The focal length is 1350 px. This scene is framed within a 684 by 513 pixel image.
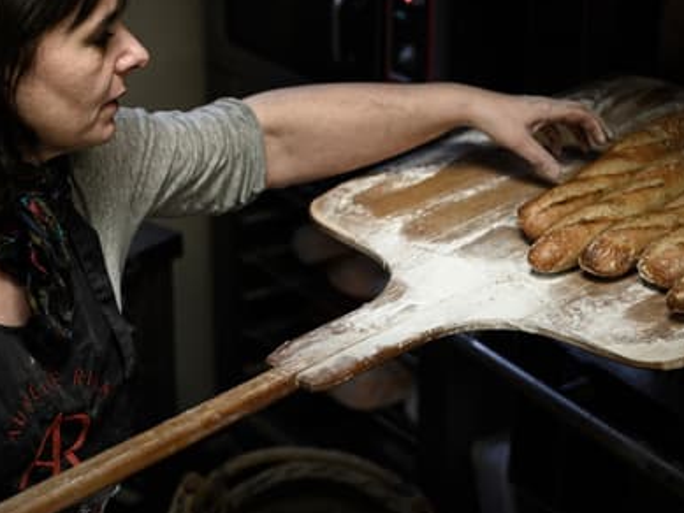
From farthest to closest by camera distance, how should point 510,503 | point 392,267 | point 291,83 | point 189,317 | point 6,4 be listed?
point 189,317
point 291,83
point 510,503
point 392,267
point 6,4

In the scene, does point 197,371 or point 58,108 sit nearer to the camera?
point 58,108

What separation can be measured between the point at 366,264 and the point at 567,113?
40.2 inches

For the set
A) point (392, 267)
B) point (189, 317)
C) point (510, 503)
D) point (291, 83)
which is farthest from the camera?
point (189, 317)

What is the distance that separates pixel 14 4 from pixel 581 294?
0.88 meters

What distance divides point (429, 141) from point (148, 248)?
947 millimetres

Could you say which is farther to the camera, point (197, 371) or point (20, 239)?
point (197, 371)

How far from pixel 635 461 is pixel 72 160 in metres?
0.97

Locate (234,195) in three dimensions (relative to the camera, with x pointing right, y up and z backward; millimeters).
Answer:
(-172, 97, -2168)

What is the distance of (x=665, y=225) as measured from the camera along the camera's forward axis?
6.72ft

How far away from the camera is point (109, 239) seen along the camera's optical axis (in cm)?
204

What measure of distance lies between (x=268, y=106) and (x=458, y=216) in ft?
1.17

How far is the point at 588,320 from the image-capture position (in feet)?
6.11

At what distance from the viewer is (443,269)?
2008 mm

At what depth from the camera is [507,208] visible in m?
2.19

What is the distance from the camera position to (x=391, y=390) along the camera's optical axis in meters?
3.25

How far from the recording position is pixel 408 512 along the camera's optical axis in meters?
2.80

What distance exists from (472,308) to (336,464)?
1.10 m

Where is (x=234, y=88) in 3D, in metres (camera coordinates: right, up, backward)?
(-0.28, 0.44, -3.49)

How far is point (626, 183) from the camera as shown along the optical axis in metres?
2.18

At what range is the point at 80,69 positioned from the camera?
5.67 feet

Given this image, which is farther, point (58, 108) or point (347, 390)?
point (347, 390)

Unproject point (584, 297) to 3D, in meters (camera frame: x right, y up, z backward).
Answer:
(0.35, -0.06, -1.93)
